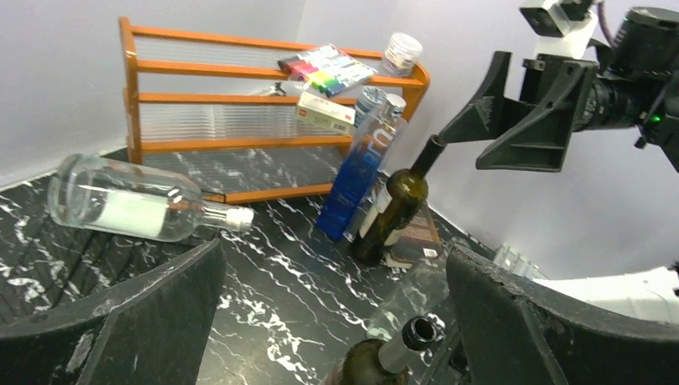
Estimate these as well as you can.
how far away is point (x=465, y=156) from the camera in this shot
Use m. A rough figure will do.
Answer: 0.87m
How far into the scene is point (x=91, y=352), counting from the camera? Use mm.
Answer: 70mm
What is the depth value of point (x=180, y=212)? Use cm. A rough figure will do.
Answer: 49cm
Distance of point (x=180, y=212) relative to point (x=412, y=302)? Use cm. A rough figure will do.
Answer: 45cm
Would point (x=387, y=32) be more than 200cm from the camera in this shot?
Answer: no
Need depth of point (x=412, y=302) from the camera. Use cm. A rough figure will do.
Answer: 71cm
